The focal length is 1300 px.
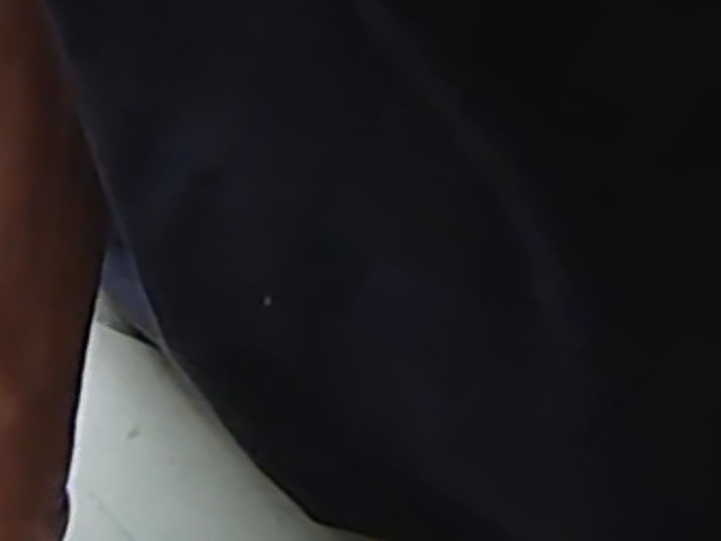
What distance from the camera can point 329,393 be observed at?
33.0 cm

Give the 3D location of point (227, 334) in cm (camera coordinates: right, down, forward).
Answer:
(-3.4, 1.6, 34.1)

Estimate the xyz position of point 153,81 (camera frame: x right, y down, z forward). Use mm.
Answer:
(-51, -47, 322)

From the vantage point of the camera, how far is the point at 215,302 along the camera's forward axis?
1.107 ft

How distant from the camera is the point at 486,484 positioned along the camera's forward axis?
32.0 centimetres

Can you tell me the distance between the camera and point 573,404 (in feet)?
0.955

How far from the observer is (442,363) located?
1.004ft

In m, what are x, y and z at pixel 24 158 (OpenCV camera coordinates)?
(-0.093, -0.032, 0.356)

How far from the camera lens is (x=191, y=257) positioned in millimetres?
335

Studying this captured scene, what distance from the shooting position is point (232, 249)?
0.328 meters

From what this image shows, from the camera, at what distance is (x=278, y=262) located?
0.320 metres

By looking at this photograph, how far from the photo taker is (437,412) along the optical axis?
31.4 centimetres
